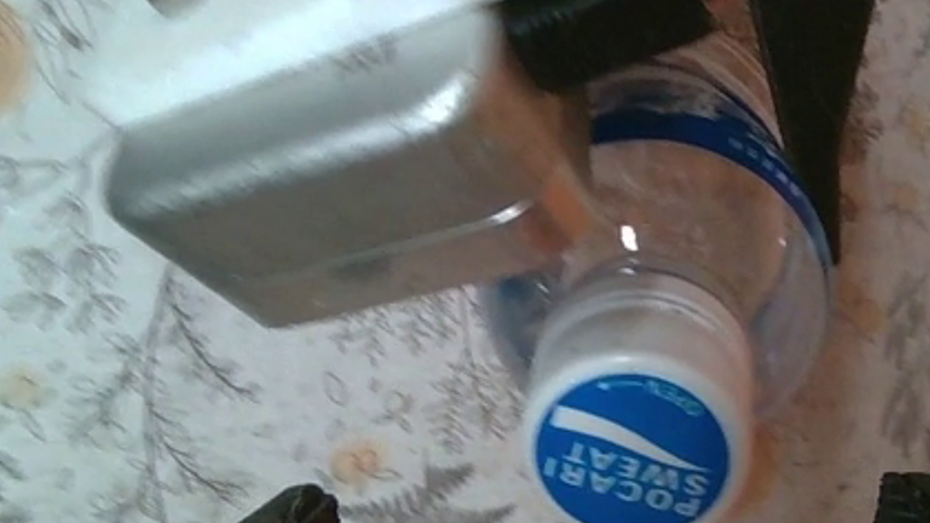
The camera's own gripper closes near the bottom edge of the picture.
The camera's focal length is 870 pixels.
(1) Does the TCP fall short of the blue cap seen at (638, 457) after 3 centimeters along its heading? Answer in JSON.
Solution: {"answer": false}
